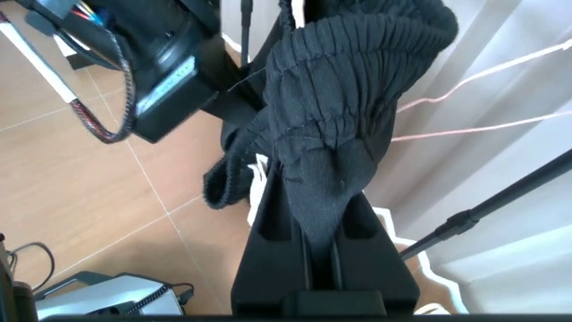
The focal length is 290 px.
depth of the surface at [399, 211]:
1.34 m
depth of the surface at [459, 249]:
1.12 m
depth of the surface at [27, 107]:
1.52 m
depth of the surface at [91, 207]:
1.27 m
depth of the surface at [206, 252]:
1.24 m
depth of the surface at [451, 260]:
1.17 m
